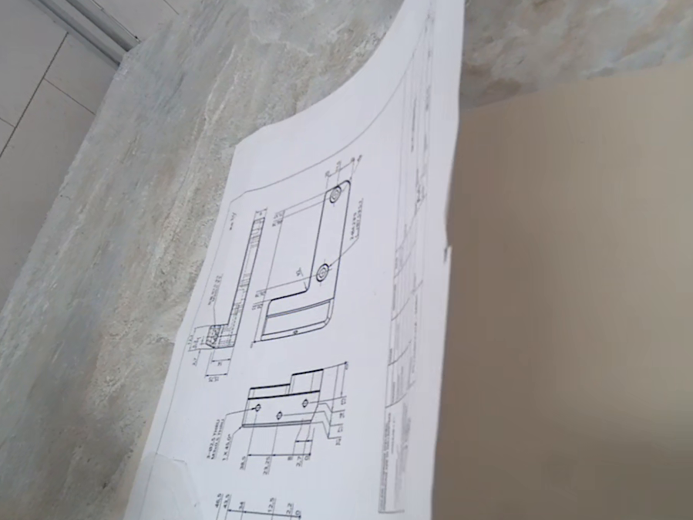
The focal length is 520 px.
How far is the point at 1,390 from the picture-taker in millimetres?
423

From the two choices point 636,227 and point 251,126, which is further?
point 251,126

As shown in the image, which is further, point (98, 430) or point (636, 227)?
point (98, 430)

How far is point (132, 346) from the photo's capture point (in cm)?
31.1

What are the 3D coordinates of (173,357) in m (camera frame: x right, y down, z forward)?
(-0.085, 0.047, 0.269)

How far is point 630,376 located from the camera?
11.9 centimetres

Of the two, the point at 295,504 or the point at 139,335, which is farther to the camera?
the point at 139,335

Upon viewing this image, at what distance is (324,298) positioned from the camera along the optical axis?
19.9 cm

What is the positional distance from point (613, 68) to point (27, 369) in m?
0.42

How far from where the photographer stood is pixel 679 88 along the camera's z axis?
145 mm

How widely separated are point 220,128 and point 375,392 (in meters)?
0.25

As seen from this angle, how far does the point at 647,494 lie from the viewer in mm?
106

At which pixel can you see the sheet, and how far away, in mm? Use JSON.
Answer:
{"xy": [299, 345], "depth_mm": 199}

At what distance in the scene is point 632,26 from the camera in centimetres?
16.8

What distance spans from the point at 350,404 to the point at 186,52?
1.281 feet

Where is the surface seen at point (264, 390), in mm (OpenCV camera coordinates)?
(-31, 48, 203)

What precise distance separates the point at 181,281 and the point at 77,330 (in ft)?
0.39

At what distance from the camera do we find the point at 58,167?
2.030ft
